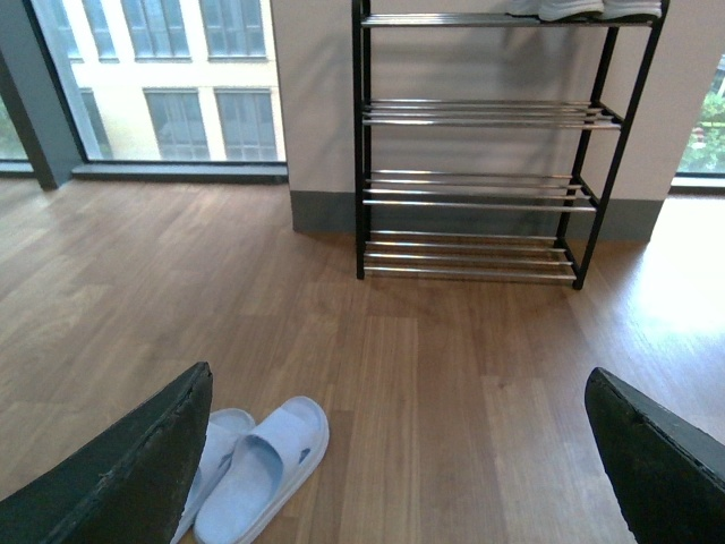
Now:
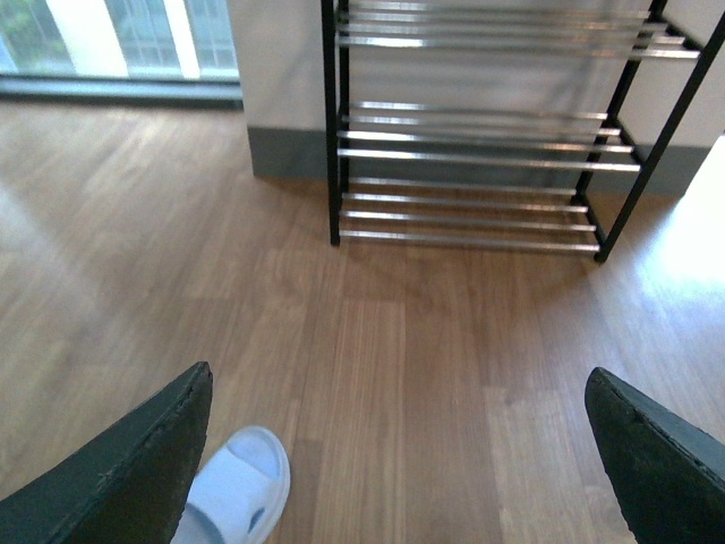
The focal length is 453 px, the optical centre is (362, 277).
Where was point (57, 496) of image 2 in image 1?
on the gripper
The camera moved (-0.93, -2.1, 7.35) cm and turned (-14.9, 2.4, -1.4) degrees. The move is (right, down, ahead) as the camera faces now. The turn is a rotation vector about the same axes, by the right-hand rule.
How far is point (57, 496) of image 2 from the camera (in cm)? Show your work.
Same point in image 1: it moves with the camera, so can't triangulate
Estimated depth ≈ 6.1 cm
